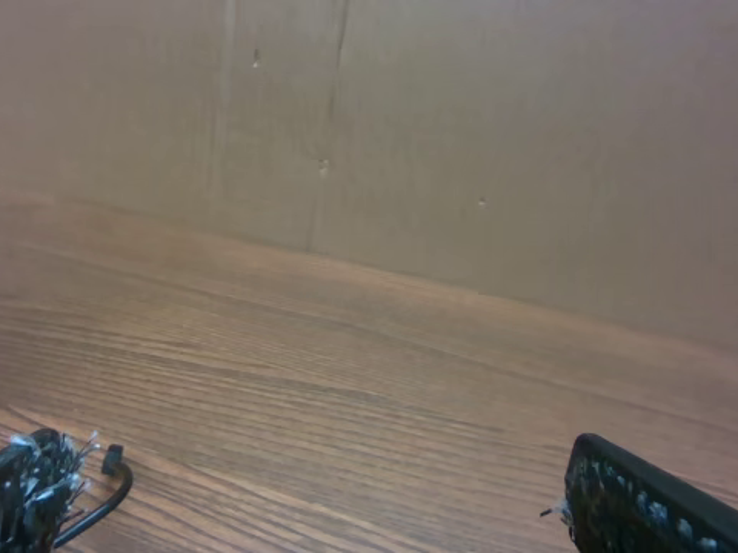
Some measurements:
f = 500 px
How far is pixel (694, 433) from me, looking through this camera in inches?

around 17.5 inches

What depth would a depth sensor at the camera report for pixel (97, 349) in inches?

around 15.5 inches

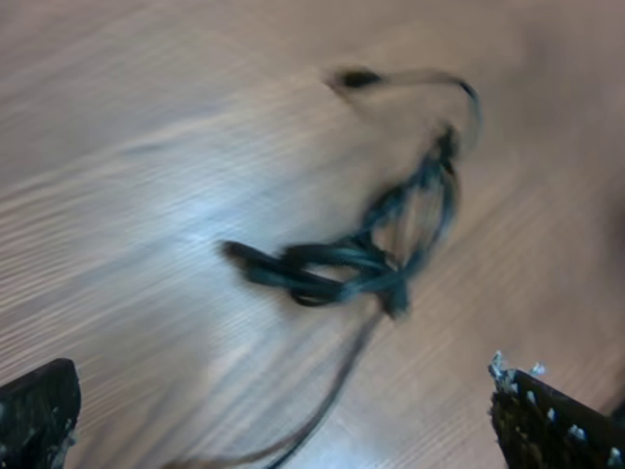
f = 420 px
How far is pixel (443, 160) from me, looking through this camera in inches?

around 14.5 inches

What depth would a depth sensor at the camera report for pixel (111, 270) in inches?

around 10.8 inches

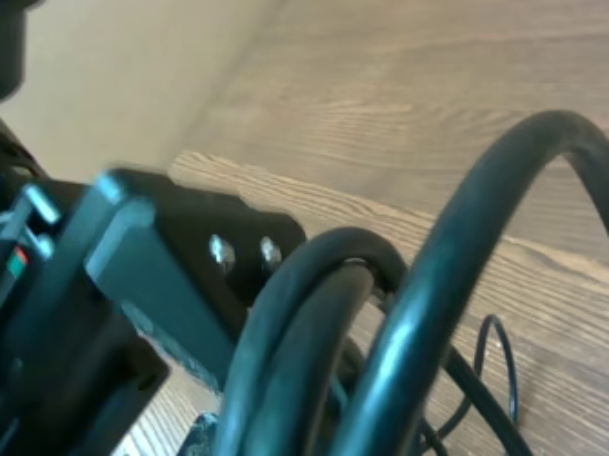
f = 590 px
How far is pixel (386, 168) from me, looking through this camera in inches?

around 24.8 inches

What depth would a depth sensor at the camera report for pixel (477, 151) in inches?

around 22.0 inches

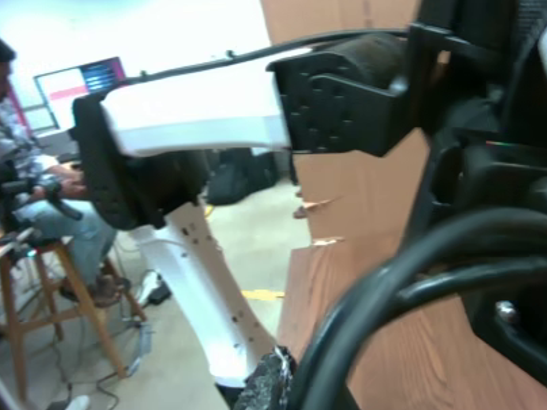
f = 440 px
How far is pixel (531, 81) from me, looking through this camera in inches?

around 5.7 inches

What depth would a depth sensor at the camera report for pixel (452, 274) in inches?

around 3.2 inches

